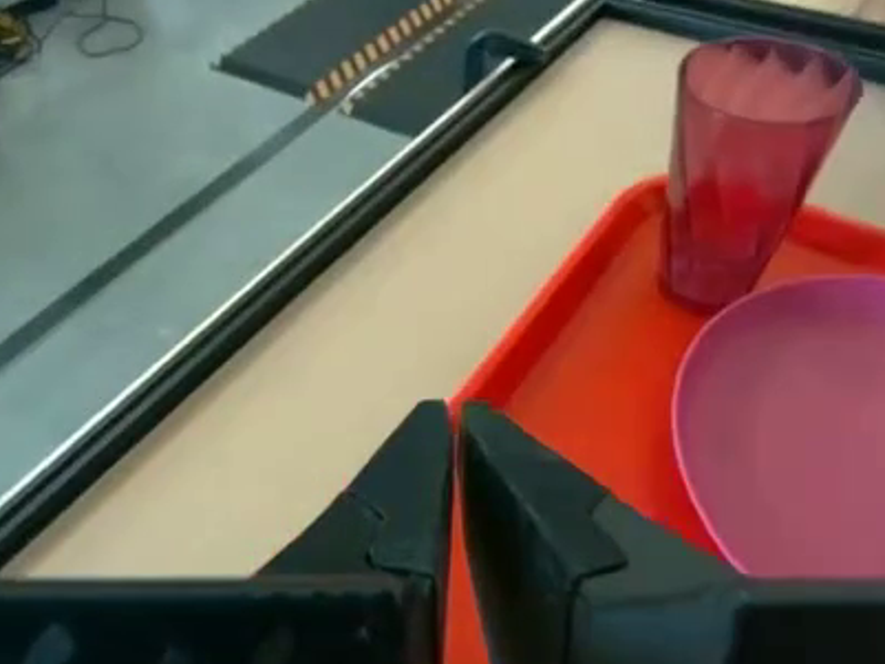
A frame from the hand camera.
### Longest side of the cup — how long? Tell me briefly.
I'd guess 15.9 centimetres.

### More than 10 centimetres wide: is that true of the cup? (yes/no)
No

### How far does the camera sit from the tray? Tell me briefly.
That's 47.1 centimetres.

